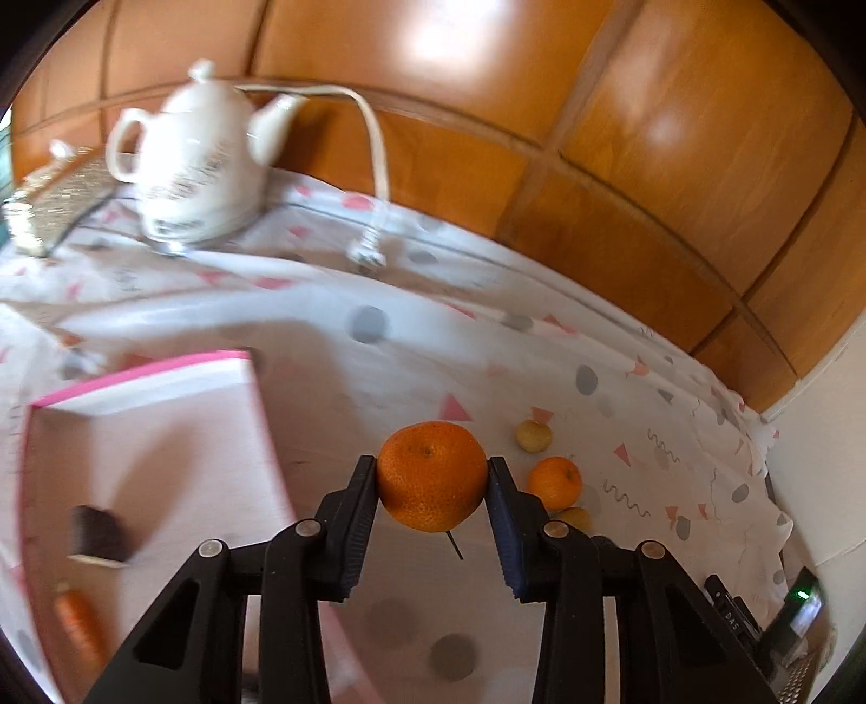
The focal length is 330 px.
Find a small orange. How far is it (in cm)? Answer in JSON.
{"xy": [431, 468], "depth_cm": 10.5}
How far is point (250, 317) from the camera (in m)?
0.223
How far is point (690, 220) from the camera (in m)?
0.289
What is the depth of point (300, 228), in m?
0.319
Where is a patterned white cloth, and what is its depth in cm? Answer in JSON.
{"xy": [467, 333], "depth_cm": 27.8}
